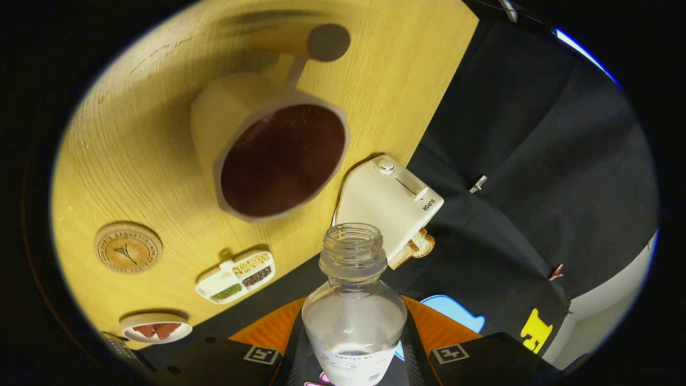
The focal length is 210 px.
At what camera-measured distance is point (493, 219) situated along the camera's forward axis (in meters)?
0.787

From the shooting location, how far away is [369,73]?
0.732ft

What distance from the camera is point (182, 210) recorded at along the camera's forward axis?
17.5 cm

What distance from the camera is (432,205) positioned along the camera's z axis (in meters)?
0.313

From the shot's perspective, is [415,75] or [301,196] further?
[415,75]

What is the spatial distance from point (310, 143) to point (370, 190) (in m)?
0.217

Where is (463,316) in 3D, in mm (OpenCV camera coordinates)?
(386, 450, 479)

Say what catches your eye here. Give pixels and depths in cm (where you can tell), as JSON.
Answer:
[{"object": "bottle", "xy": [354, 318], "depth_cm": 8.8}, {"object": "white divided dish", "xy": [236, 275], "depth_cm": 29.6}, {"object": "counter", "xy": [136, 140]}, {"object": "small white round dish", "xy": [156, 328]}, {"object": "white toaster", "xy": [384, 204], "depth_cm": 31.5}, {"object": "cup", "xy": [270, 150]}]

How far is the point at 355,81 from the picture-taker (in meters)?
0.220

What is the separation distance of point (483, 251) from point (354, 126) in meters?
0.776

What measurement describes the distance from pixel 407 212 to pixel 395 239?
0.185ft

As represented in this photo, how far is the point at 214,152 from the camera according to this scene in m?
0.067

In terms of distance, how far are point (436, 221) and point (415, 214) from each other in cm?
53.5

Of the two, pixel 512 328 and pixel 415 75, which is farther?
pixel 512 328

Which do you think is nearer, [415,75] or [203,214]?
[203,214]

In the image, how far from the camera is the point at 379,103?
28.2cm

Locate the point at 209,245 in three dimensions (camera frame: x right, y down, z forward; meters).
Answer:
(-0.186, 0.076, 0.238)

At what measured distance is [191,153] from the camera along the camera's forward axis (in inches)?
5.91
